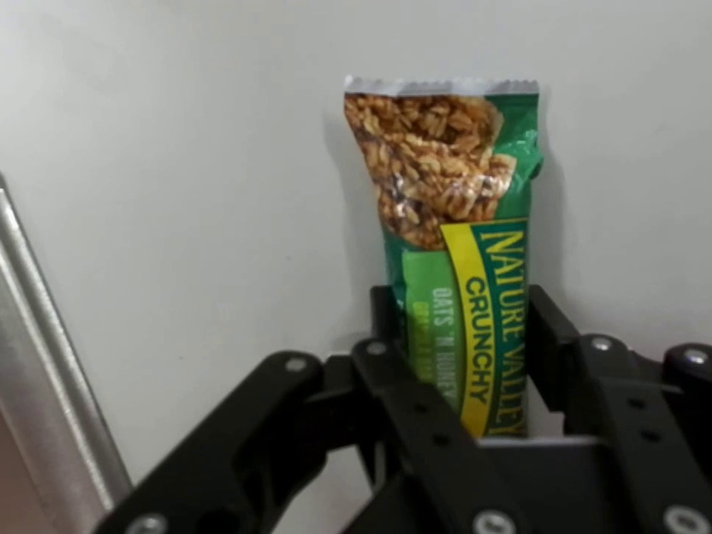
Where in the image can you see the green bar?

(442, 170)

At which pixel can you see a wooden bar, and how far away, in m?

There isn't a wooden bar in this view.

